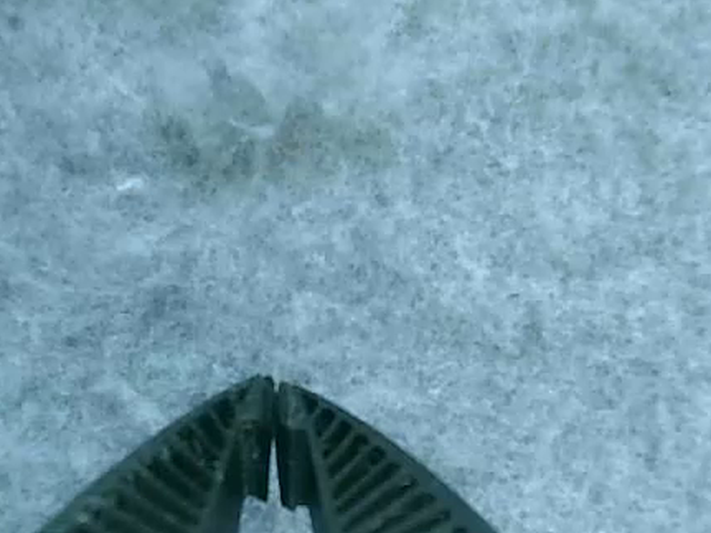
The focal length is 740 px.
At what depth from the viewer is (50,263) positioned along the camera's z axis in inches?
5.38

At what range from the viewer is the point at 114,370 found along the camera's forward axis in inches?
5.30

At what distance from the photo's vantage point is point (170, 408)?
0.441 ft

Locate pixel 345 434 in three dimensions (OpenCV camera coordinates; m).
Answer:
(-0.002, 0.025, 0.113)

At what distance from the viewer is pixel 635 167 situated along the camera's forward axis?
0.146m

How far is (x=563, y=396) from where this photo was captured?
13.9cm

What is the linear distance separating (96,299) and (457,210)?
0.070 meters

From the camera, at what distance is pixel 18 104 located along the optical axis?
0.140 m

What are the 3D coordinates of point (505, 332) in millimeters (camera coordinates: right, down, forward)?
(28, 12, 140)

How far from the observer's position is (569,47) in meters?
0.148

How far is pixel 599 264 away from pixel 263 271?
64 millimetres

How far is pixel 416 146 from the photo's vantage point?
0.472 ft

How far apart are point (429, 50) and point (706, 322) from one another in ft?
0.242

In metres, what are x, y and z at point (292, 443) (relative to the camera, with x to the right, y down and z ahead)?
(-0.009, 0.026, 0.110)

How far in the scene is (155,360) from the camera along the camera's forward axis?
13.5cm

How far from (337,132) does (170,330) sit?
0.049m

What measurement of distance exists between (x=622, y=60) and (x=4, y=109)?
120 millimetres

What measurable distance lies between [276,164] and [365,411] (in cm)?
4.9
